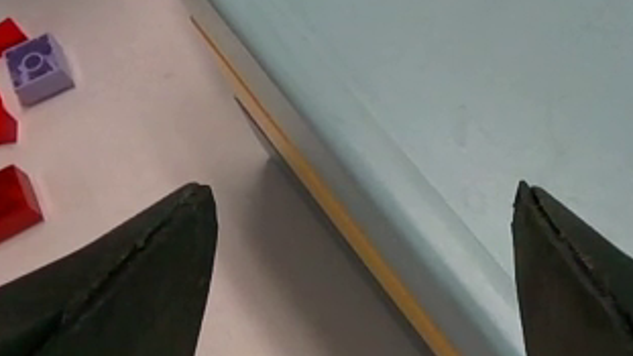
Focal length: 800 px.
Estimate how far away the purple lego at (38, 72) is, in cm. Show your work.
Real size ≈ 3.8 cm
Edges: (26, 43), (49, 96)
Size in pixels = √((49 - 26)² + (96 - 43)²) = 58 px
Distance from the camera = focal length × real size / size in pixels = 800 × 3.8 / 58 = 52.4 cm
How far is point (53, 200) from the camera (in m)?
0.48
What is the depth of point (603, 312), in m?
0.09
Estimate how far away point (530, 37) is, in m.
0.23
